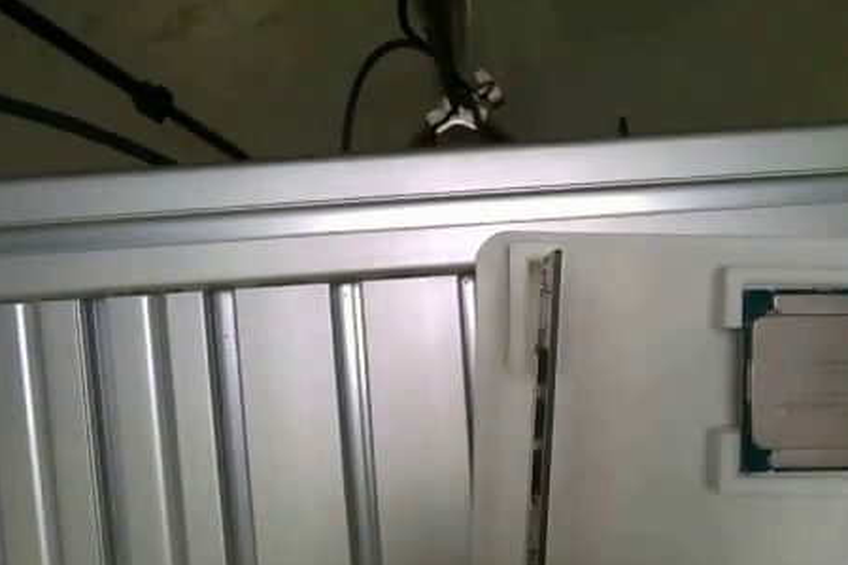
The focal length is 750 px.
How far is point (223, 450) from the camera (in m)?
0.231
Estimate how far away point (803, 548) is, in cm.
22.1
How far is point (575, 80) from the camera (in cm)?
104.1
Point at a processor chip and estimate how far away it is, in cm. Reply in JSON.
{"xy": [822, 348], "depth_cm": 20.5}
